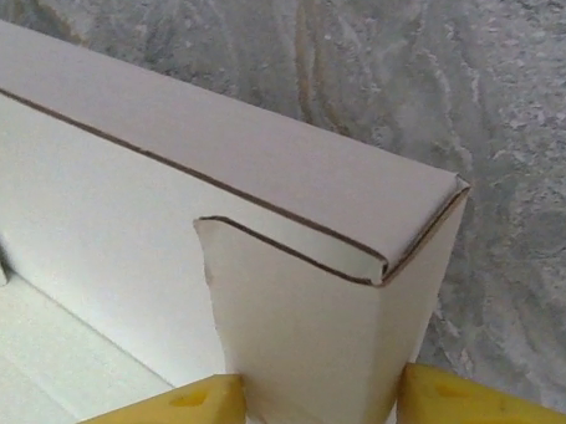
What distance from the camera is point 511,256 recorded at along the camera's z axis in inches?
4.78

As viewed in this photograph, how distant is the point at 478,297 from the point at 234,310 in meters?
0.074

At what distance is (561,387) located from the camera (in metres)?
0.118

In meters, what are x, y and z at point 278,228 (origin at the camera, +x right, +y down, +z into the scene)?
(-0.001, 0.002, 0.069)

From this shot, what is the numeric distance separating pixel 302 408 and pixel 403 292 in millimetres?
33

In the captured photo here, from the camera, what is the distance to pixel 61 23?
20.2 centimetres

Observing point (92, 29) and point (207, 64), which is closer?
point (207, 64)

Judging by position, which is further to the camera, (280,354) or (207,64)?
(207,64)

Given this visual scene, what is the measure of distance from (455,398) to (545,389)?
0.202ft

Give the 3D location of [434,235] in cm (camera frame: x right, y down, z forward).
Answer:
(2.2, 0.3, 6.8)

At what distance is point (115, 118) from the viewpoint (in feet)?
0.296

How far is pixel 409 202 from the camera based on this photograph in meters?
0.068

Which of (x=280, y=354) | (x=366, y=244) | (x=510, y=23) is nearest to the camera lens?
(x=366, y=244)

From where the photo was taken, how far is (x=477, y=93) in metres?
0.123

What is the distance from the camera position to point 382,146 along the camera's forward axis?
13.7 cm

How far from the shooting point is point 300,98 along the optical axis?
149mm

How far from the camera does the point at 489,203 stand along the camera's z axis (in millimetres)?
123

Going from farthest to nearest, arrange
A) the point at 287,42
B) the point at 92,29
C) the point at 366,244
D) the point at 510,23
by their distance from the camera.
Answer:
the point at 92,29
the point at 287,42
the point at 510,23
the point at 366,244

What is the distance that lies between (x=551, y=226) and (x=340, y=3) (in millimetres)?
85

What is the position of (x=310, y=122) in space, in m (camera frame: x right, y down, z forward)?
(0.008, -0.027, 0.148)

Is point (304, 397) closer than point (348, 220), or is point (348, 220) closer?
point (348, 220)

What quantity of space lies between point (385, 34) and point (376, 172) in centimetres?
7.5

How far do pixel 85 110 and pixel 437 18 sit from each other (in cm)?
9.1
